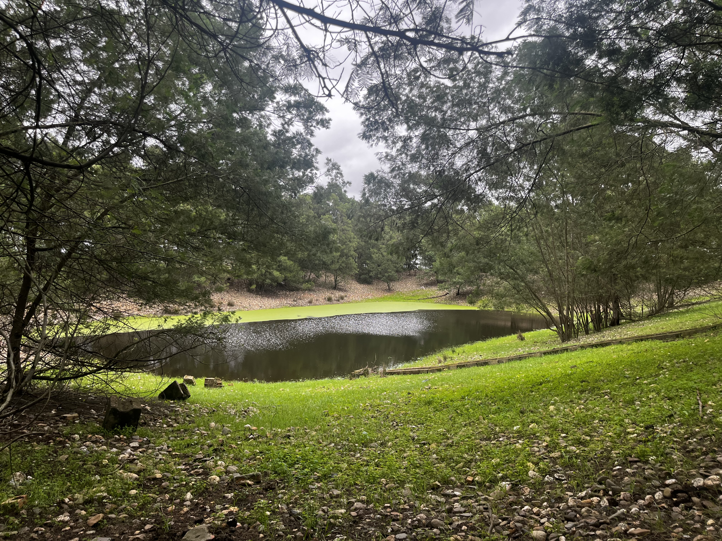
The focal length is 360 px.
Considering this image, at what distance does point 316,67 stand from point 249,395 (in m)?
7.27

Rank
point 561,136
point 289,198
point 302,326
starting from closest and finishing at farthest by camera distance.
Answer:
point 561,136 < point 289,198 < point 302,326

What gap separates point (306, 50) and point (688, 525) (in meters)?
4.37

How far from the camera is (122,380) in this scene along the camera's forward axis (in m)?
6.25

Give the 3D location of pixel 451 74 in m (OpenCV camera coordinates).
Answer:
(0.91, -1.98, 3.62)

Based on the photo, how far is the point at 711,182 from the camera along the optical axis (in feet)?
16.5

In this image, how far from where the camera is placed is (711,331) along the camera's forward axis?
8.35m

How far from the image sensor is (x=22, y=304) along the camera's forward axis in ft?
13.3

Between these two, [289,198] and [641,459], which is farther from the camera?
[289,198]

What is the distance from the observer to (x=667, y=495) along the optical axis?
2.70 meters

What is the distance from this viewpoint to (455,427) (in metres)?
4.95

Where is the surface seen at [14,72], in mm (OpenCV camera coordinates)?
(-3206, -1832, 3316)

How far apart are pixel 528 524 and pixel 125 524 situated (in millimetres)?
2986

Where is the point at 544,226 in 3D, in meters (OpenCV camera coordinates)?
(6.53, -1.55, 12.71)

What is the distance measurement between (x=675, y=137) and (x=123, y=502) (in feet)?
25.3

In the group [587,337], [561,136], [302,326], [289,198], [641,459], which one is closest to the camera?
[641,459]

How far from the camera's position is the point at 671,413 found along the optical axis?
4.07m

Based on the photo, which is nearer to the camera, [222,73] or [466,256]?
[222,73]

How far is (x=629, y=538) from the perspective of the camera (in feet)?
7.57

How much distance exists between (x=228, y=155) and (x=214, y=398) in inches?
196

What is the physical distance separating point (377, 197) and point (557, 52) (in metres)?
3.02

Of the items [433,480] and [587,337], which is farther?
[587,337]

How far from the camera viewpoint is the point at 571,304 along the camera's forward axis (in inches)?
521
